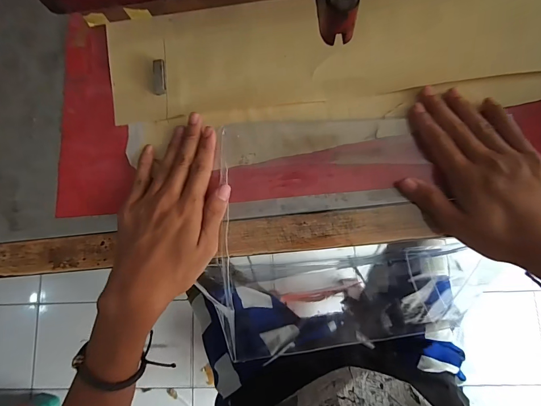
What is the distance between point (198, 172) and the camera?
0.968ft

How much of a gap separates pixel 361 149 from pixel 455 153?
0.263 feet

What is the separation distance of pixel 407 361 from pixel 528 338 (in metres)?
0.875

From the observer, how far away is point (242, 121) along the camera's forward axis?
1.045 feet

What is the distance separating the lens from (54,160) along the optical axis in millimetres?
327

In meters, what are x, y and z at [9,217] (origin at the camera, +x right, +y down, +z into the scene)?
(-0.265, 0.015, 0.320)

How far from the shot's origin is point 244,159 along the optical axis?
0.312 m

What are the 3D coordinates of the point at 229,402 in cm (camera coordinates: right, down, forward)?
(-6.8, 33.5, 53.0)

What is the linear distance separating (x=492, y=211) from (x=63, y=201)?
0.396 meters

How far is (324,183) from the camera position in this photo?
11.91 inches

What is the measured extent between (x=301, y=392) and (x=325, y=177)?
11.18 inches

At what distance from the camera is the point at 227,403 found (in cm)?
53.1

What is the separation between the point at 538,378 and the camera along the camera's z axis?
1.027 m

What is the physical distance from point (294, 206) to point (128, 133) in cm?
18.4

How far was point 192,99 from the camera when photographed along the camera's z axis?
1.062 ft

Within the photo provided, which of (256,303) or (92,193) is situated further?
(256,303)

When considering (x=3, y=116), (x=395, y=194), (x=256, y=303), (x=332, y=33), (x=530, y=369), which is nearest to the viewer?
(x=332, y=33)

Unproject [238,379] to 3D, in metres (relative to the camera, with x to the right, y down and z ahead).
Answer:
(-0.050, 0.279, 0.500)

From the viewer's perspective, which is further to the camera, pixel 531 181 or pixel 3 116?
pixel 3 116

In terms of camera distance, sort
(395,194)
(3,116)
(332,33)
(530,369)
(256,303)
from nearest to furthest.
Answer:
(332,33), (395,194), (3,116), (256,303), (530,369)

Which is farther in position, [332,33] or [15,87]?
[15,87]

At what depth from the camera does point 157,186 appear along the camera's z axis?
29.4 cm

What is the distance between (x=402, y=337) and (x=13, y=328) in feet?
4.667
